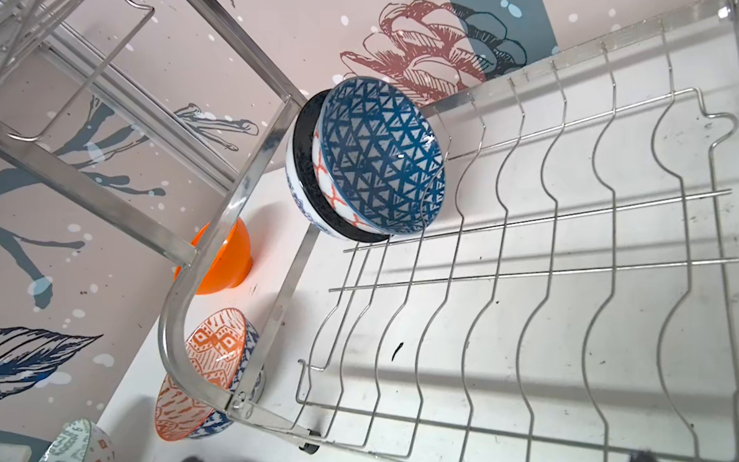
depth of pixel <514, 232>

326 mm

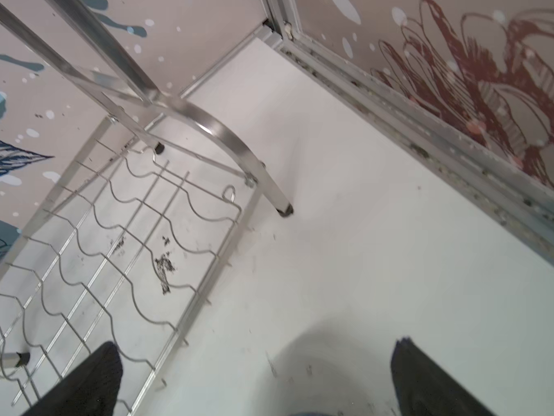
depth of pixel <425, 305>

233 mm

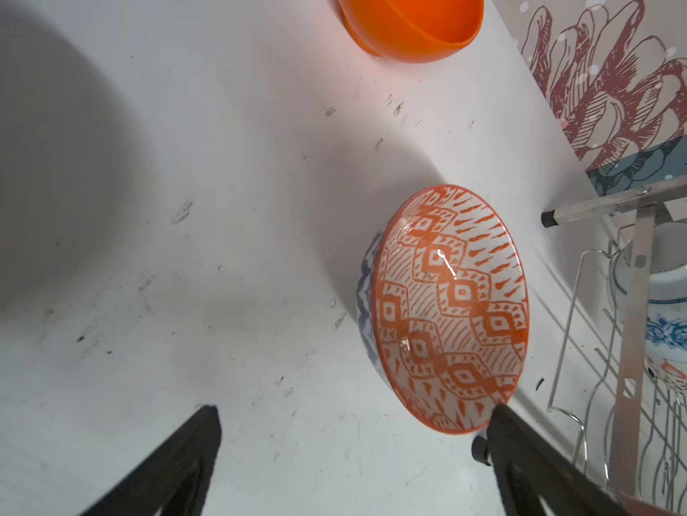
depth of pixel <505, 170>

282 mm

